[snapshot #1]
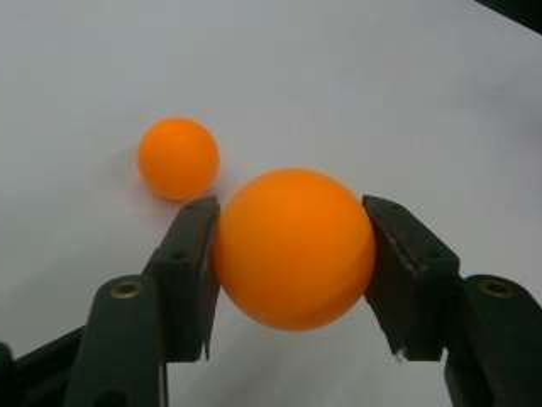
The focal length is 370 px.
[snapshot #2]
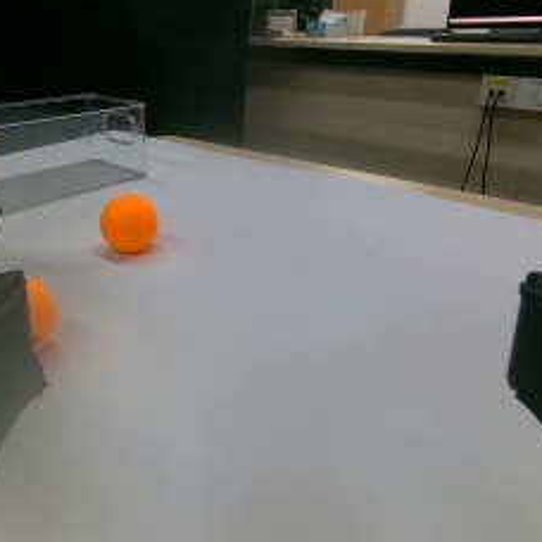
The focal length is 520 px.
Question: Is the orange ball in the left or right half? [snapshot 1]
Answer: left

